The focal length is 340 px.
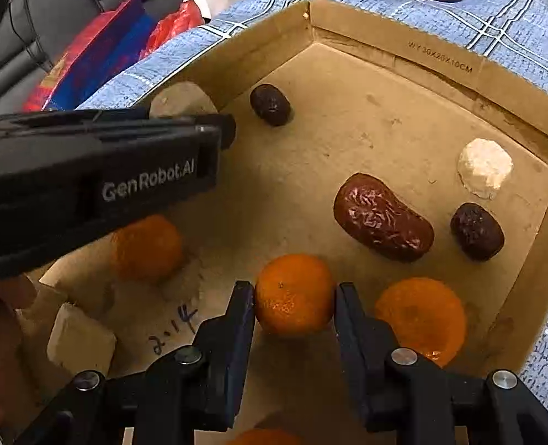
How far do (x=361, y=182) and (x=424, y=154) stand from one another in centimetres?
5.6

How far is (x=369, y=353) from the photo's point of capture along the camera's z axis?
0.252 ft

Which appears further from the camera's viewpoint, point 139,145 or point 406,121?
point 406,121

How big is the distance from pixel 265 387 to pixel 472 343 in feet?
0.287

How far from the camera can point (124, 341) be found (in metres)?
0.142

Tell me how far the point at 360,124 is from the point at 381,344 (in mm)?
134

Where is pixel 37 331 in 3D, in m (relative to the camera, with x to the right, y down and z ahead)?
(-0.135, 0.064, 0.152)

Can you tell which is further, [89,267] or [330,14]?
[330,14]

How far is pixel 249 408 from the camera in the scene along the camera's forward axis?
0.121 m

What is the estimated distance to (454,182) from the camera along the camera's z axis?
153 millimetres

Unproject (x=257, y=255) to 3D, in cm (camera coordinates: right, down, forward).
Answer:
(-0.7, 1.5, 15.3)

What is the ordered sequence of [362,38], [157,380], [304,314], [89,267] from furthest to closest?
[362,38] → [89,267] → [304,314] → [157,380]

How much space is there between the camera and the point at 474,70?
150 mm

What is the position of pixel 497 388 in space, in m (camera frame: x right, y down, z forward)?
(0.050, 0.039, 0.058)

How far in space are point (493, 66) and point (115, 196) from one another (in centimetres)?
18.5

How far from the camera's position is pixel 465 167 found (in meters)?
0.143

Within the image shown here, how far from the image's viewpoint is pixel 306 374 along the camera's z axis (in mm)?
125

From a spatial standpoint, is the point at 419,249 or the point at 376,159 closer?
the point at 419,249

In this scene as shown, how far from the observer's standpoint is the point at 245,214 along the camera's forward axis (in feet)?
0.538

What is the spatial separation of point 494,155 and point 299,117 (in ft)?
0.363

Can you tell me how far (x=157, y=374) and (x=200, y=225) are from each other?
0.103 m

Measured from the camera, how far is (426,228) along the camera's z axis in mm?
125

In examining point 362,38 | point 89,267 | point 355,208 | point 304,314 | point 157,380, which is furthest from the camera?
point 362,38
